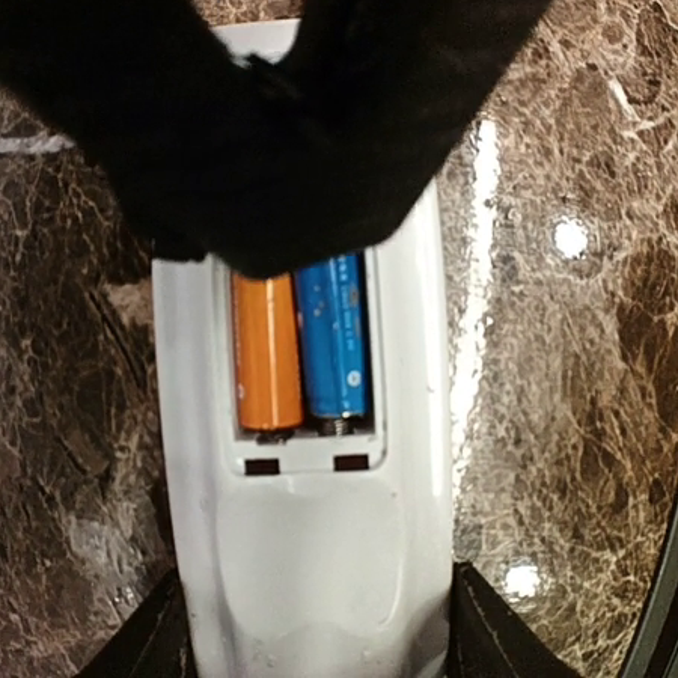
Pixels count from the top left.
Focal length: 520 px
Prompt: how far should the hand go to the side and up or down to be in front of the orange battery at (267,332)
(A) left by 0.9 cm, up by 5.4 cm
(B) left by 0.9 cm, down by 5.4 cm
Response: (A)

Prompt: pointing at the blue battery at (330,285): required horizontal and vertical move
(A) right by 0.1 cm, up by 6.0 cm
(B) right by 0.1 cm, down by 6.0 cm
Response: (A)

Prompt: By how much should the gripper move forward to bring its tips level with the orange battery at (267,332)?
Response: 0.7 cm.

Prompt: How far does the blue battery at (330,285) lie from the point of view of this shot?
(A) 4.0 cm
(B) 5.5 cm
(C) 7.8 cm
Response: (C)

